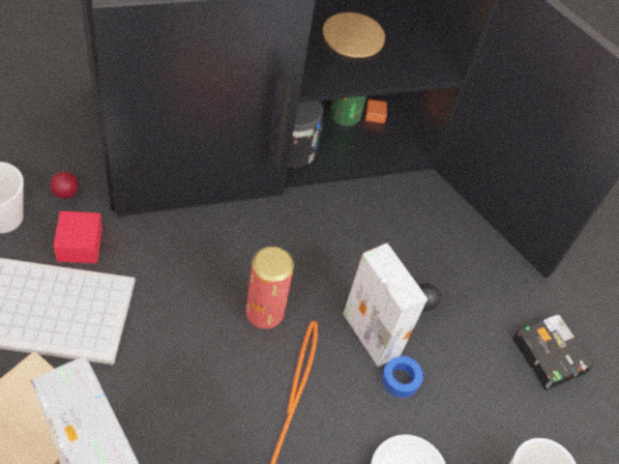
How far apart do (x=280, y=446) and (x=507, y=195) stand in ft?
1.662

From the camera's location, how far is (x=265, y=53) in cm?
101.4

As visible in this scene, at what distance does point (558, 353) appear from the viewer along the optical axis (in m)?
1.139

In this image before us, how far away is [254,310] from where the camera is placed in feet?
3.610

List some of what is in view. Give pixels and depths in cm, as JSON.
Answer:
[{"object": "box", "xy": [383, 304], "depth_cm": 103.6}, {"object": "coaster", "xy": [353, 35], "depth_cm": 120.2}]

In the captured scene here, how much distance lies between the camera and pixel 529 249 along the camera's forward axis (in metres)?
1.241

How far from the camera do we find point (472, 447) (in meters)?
1.072

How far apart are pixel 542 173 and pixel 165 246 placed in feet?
1.807

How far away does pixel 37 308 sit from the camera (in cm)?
108.9

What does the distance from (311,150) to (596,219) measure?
480 millimetres

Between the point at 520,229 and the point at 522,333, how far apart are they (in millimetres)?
172

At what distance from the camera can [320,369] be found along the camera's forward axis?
3.638 feet

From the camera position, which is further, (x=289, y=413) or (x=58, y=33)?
(x=58, y=33)

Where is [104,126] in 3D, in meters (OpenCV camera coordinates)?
(-0.269, -0.139, 1.066)

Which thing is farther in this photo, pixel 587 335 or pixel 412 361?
pixel 587 335

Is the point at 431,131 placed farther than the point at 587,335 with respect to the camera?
Yes

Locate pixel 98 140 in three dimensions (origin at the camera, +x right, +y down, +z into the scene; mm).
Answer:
(-336, -145, 1290)

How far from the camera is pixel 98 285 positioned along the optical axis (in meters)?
1.124
